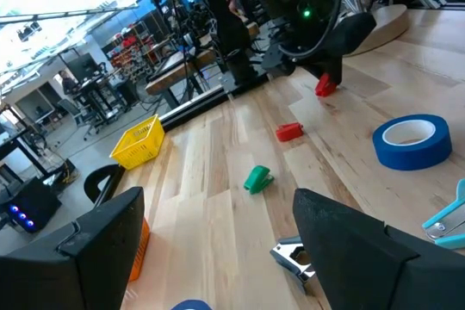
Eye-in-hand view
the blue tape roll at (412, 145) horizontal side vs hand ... right
